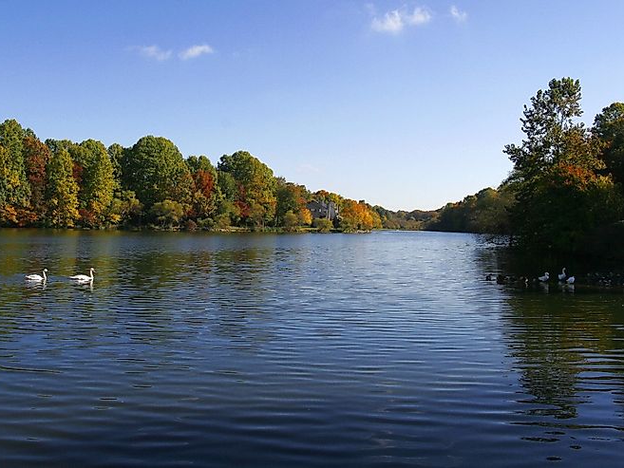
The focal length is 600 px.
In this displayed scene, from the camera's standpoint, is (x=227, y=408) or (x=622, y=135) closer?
(x=227, y=408)

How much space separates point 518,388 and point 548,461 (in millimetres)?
3521

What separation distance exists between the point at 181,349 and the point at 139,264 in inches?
974

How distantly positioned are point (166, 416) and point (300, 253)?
154 feet

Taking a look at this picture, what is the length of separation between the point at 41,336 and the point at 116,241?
51.1 meters

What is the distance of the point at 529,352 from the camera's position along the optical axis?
14.4m

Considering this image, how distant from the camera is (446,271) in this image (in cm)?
3970

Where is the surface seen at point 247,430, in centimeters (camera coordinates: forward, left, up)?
(837, 91, -277)

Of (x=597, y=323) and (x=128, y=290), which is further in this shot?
(x=128, y=290)

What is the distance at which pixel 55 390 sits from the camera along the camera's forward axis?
1007 centimetres

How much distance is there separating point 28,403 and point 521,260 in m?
43.6

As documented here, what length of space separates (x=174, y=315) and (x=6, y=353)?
6329mm

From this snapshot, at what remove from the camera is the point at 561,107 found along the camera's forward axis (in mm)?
56494

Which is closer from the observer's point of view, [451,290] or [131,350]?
[131,350]

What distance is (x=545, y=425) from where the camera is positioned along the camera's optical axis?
357 inches

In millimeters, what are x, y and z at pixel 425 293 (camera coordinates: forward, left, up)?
(26316, -4924, -2617)

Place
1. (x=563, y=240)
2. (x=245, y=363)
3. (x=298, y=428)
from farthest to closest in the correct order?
(x=563, y=240)
(x=245, y=363)
(x=298, y=428)

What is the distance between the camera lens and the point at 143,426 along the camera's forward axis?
27.6ft

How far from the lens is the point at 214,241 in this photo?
73.2m

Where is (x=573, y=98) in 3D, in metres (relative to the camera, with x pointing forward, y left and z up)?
(56.57, -24.23, 12.62)

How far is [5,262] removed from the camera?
35.1m

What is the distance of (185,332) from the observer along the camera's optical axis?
1584cm

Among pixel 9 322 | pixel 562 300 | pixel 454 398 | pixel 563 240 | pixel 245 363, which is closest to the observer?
pixel 454 398
